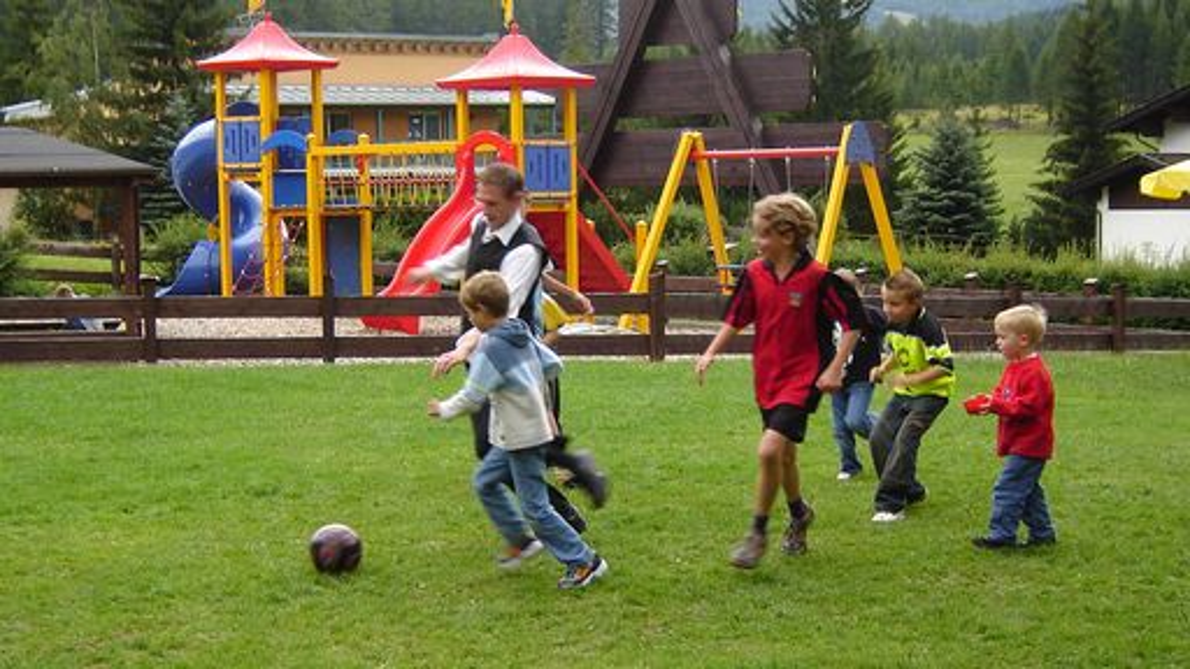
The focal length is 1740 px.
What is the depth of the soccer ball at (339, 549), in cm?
794.9
